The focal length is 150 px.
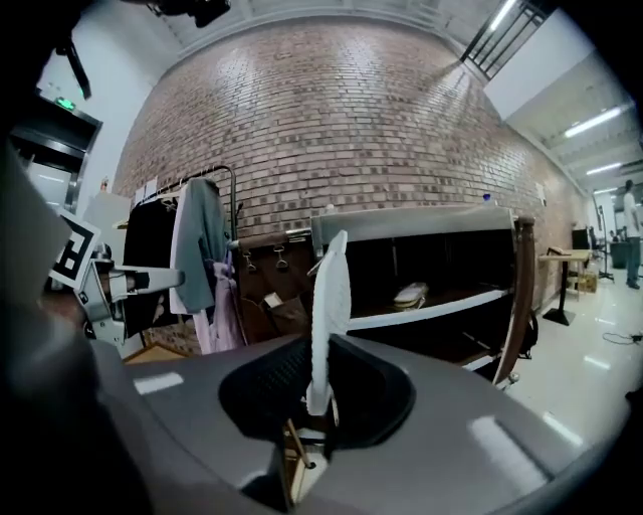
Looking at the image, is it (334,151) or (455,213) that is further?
(334,151)

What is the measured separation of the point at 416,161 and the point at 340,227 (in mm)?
928

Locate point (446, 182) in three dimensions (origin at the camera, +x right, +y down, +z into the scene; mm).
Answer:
(852, -522, 819)

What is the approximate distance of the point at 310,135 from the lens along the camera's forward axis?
0.84 metres

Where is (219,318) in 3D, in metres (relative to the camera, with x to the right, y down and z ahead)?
(-0.396, 0.230, 0.490)

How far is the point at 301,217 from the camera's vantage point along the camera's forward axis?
0.85 metres

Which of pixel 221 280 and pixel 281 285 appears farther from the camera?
pixel 221 280

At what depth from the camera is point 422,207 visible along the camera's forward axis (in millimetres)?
354

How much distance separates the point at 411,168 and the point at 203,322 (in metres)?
1.44

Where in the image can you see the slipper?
(330, 297)

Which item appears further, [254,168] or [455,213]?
[254,168]

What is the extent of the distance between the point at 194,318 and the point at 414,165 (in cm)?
150.6

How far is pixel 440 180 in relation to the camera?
820mm

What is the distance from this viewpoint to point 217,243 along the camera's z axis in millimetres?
648

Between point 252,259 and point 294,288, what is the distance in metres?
0.15

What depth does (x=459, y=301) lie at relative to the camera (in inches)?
15.45

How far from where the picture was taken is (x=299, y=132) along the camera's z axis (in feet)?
2.76

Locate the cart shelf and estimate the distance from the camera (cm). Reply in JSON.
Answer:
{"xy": [442, 307], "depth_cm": 39.1}

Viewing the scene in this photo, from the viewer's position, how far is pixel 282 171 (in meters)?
0.85
